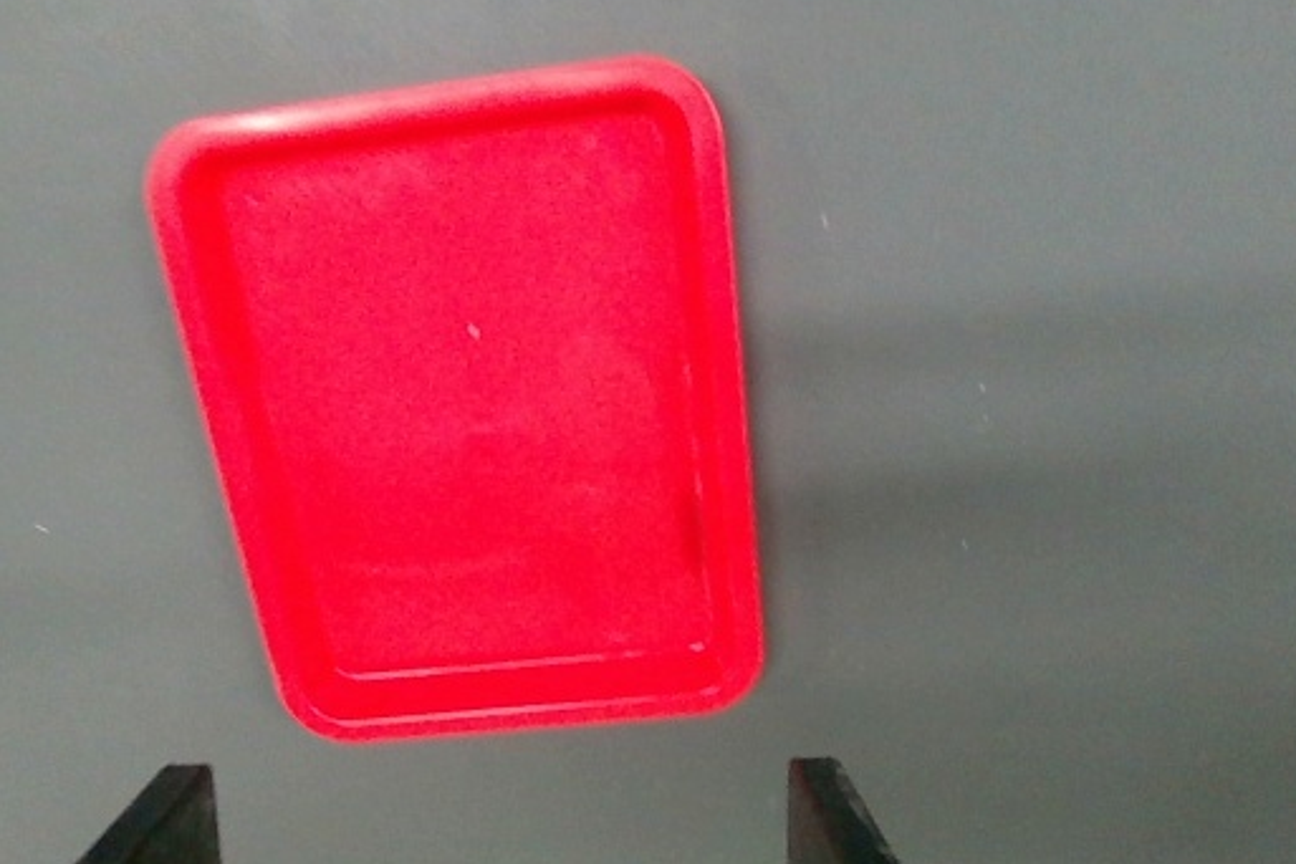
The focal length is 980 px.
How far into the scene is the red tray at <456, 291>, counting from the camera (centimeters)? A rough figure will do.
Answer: approximately 49 centimeters
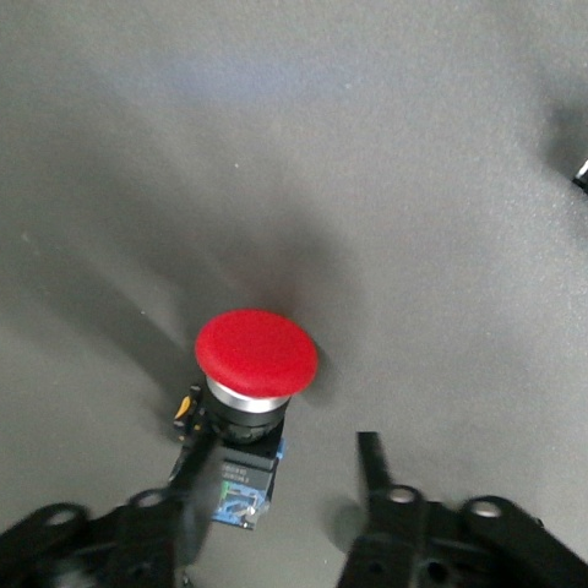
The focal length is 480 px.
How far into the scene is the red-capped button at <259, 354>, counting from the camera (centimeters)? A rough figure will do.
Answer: approximately 15 centimeters
